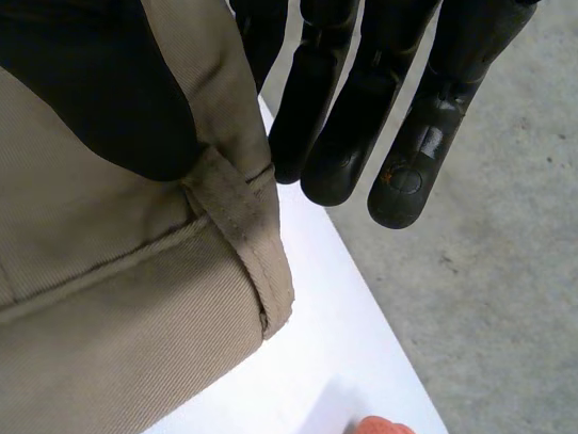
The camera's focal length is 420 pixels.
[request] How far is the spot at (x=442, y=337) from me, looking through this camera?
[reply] Around 56.0 centimeters.
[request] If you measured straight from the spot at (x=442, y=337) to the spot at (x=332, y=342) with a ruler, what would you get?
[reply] Estimated: 22.9 centimeters.
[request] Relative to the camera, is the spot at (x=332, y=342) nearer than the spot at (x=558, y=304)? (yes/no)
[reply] yes
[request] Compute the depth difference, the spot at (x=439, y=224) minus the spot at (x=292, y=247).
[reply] It's 11.2 centimeters deeper.
